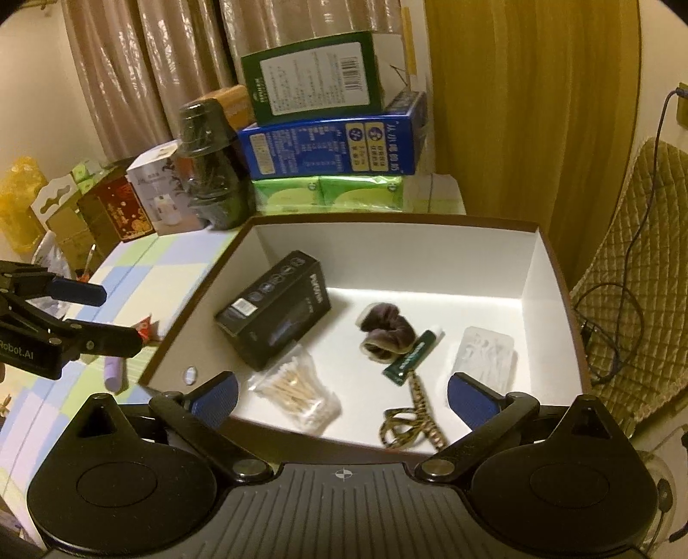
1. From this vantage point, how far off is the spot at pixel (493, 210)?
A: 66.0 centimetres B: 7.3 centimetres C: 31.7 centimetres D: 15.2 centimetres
A
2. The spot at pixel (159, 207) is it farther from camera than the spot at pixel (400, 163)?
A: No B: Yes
B
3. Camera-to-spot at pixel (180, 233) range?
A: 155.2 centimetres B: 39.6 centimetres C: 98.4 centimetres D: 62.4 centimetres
D
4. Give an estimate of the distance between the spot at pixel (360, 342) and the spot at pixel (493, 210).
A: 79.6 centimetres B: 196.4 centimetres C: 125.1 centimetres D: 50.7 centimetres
D
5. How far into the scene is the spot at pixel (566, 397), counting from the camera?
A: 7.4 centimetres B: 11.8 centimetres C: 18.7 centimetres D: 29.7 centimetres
C
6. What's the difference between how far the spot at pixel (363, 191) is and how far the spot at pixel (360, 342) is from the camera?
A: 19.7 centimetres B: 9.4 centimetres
B
